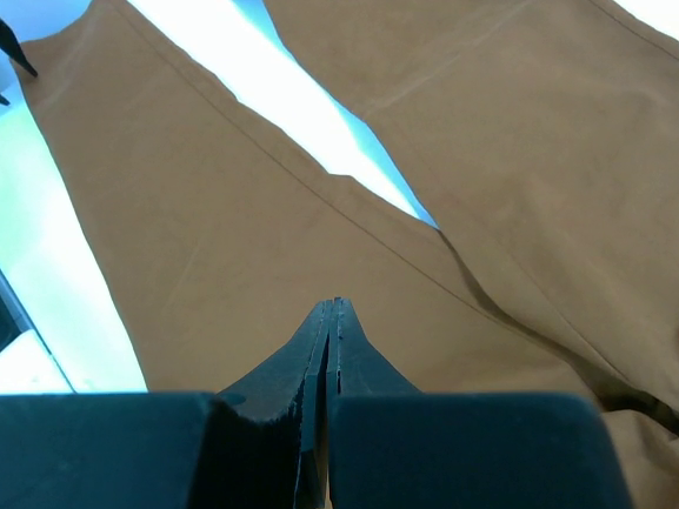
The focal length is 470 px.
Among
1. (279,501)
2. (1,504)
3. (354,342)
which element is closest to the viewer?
(1,504)

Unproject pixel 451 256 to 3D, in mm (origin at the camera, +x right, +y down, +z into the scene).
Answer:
(76, 2, 313)

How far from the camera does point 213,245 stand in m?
0.380

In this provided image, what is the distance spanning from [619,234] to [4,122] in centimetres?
65.7

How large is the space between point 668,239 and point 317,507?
11.91 inches

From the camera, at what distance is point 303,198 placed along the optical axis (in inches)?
14.83

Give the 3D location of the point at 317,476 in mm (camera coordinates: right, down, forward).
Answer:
(-3, 26, 55)

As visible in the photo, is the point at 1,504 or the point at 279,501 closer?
the point at 1,504

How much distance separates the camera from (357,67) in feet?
1.395

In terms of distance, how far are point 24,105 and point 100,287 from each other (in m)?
0.323

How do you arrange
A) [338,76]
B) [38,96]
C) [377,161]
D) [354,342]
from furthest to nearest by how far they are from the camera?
[38,96] > [338,76] > [377,161] > [354,342]

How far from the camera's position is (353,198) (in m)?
0.361

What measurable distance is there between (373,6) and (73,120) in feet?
1.149

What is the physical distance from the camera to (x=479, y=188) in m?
0.326

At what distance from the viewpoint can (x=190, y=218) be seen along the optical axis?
402 mm

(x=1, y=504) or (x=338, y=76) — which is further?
(x=338, y=76)

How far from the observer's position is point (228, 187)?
0.405 metres

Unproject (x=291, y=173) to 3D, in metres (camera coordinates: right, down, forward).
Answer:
(-0.040, -0.068, 0.393)

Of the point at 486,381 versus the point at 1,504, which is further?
the point at 486,381

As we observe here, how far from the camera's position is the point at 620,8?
1.224 ft

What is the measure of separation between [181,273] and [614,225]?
0.318 m

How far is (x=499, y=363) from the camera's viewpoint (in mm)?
277

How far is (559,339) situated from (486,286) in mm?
53
